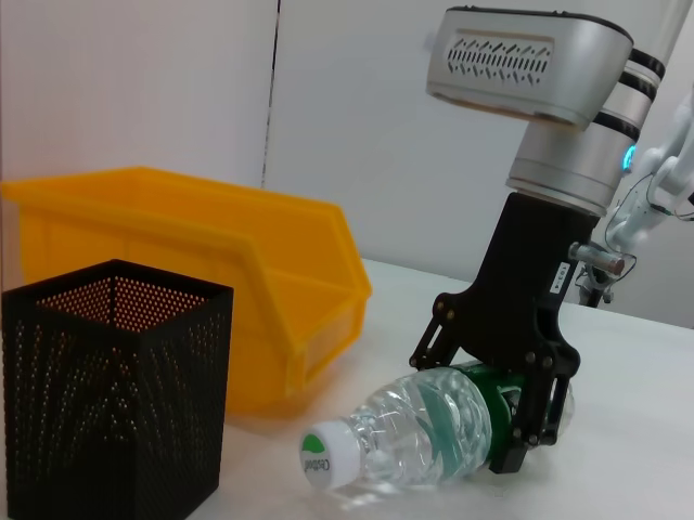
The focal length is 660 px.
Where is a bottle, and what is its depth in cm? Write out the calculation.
Location: (423, 430)
Edges: (403, 377), (424, 484)
Apparent size = √((424 − 403)² + (484 − 377)²) = 109 px
True size ≈ 5.7 cm
Depth = focal length × true size ÷ apparent size = 660 × 5.7 ÷ 109 = 34.5 cm
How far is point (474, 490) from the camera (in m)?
0.37
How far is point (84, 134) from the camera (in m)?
0.54
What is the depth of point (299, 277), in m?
0.50
